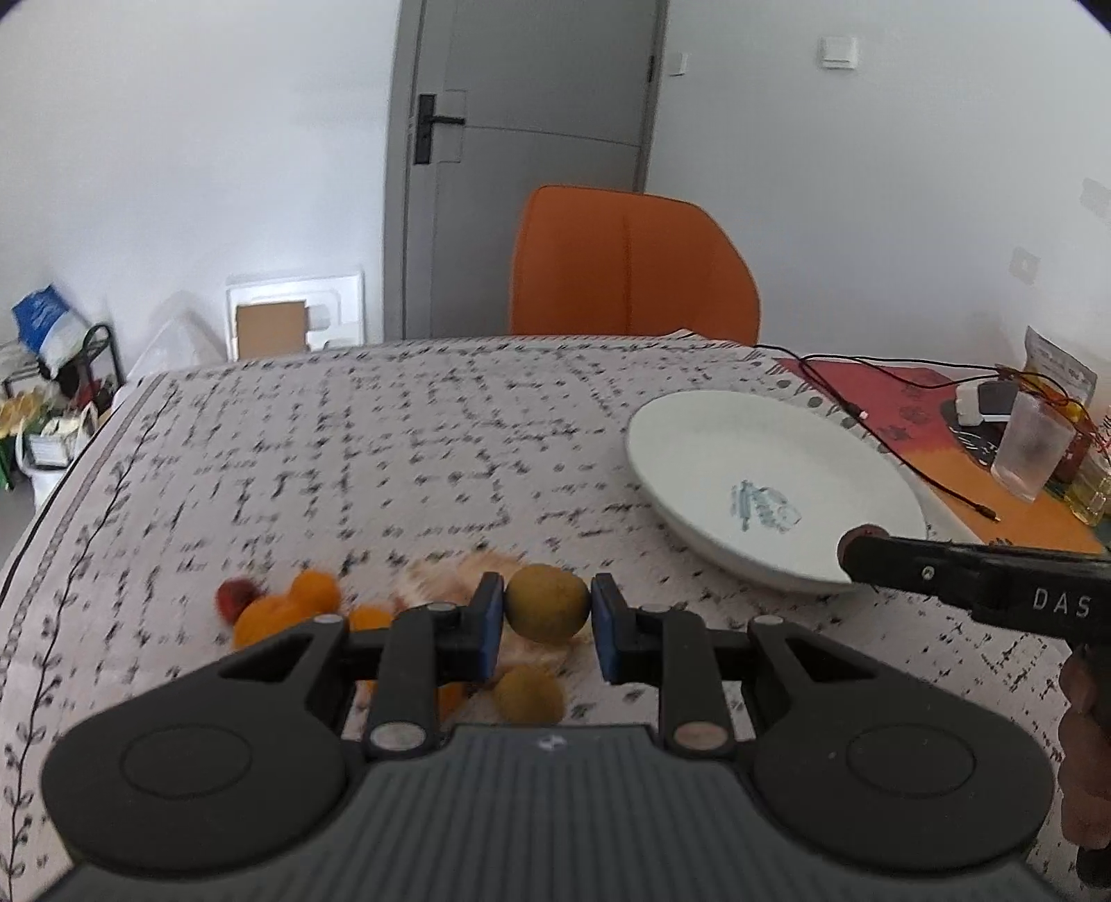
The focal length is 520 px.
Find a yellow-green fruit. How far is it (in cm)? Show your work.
Pixel: (546, 600)
Endpoints: (535, 643), (557, 568)
Span in the image = √((557 − 535)² + (643 − 568)²) = 78 px
Real span ≈ 2.2 cm
Depth = focal length × real span / span in the image = 520 × 2.2 / 78 = 14.7 cm
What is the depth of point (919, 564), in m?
0.136
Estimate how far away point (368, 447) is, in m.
0.328
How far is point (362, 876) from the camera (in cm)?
3.5
